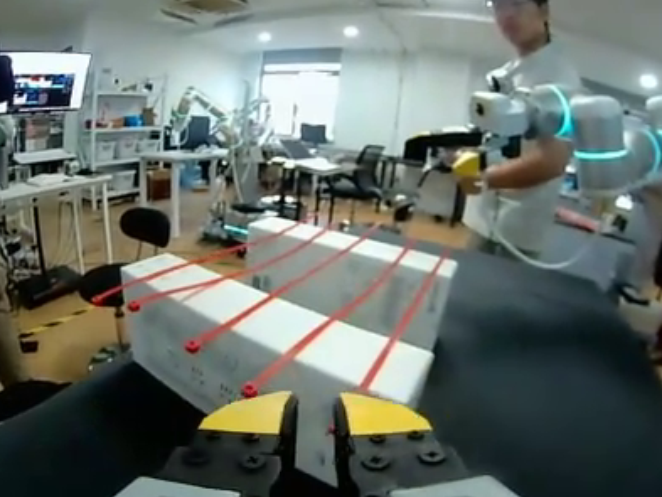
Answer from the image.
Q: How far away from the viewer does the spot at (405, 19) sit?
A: 349.8 centimeters
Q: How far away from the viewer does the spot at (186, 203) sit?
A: 435.2 centimeters
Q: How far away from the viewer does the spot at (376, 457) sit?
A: 7.8 centimeters
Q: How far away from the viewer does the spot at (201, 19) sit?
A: 392.5 centimeters
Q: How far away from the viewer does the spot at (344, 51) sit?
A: 507.4 centimeters
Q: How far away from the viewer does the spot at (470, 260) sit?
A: 80.3 centimeters
